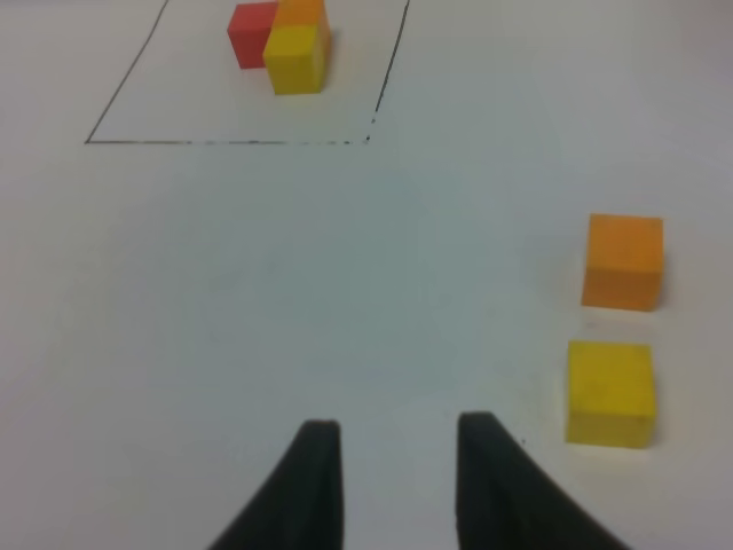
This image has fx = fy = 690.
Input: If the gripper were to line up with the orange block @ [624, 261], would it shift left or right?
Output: right
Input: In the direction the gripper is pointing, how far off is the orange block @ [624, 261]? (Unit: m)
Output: 0.265m
